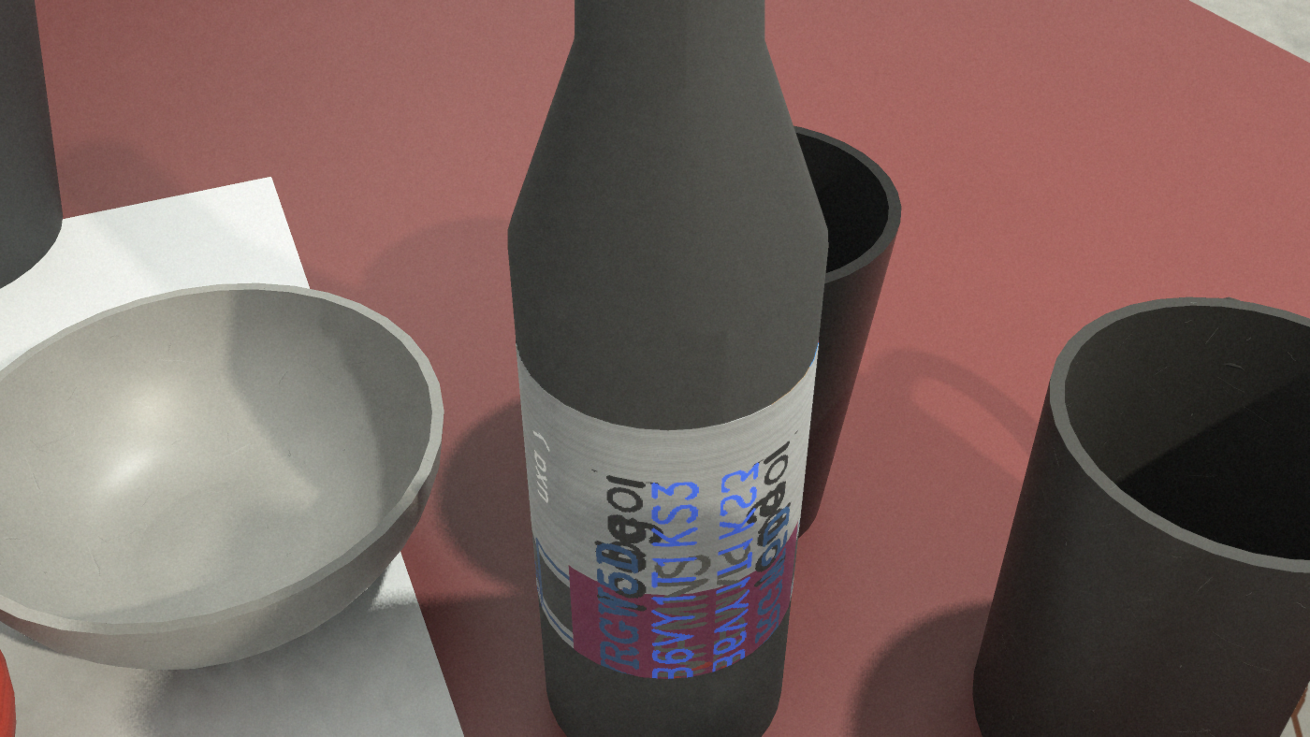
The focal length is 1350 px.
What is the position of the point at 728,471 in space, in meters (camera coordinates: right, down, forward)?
(0.014, 0.020, 0.255)

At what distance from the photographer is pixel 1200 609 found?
251 millimetres

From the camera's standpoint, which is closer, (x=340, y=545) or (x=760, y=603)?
(x=760, y=603)

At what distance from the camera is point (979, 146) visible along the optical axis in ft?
1.748

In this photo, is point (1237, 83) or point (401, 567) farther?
point (1237, 83)

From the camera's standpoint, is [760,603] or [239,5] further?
[239,5]

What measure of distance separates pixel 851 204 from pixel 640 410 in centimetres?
12.6

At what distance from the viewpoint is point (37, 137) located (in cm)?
45.2

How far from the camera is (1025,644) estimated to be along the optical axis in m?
0.297

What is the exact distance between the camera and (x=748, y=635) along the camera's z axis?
294mm

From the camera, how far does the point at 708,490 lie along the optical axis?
25.7cm

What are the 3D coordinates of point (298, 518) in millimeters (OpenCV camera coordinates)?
(-99, 42, 376)

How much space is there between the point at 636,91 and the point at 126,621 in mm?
217

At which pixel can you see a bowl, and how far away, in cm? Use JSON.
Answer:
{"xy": [209, 472], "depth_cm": 38.8}

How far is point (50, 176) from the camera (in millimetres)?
470

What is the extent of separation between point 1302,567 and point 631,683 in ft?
0.451

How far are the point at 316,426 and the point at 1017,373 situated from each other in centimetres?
21.8

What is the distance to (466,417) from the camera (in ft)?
1.361
